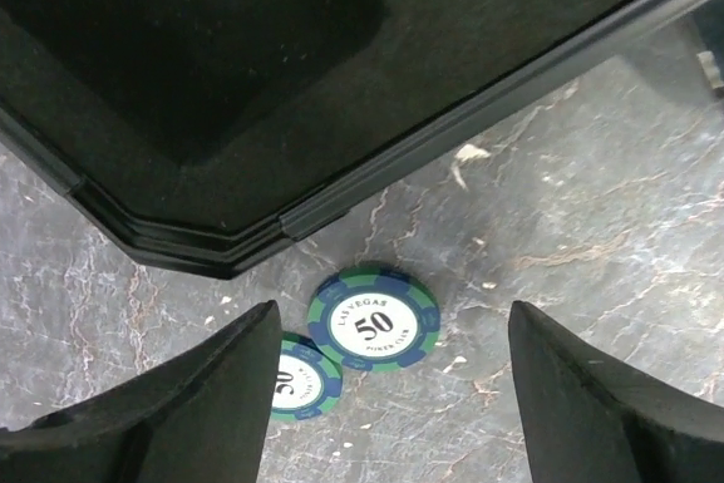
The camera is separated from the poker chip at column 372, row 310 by 6.3 inches.
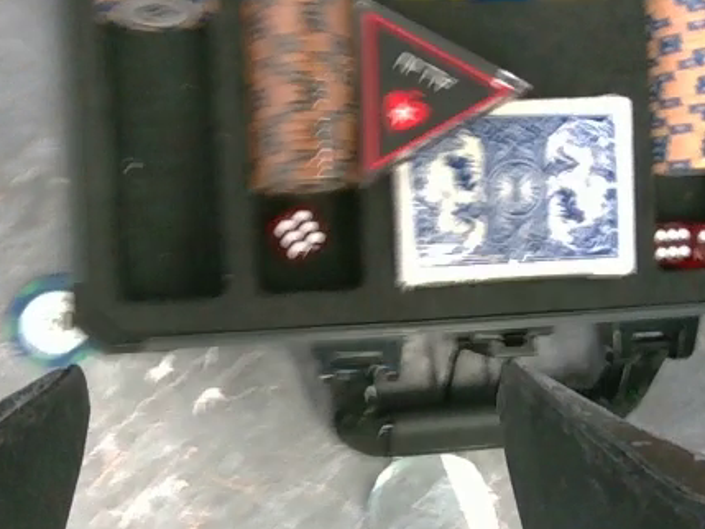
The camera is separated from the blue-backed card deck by 10.3 inches.
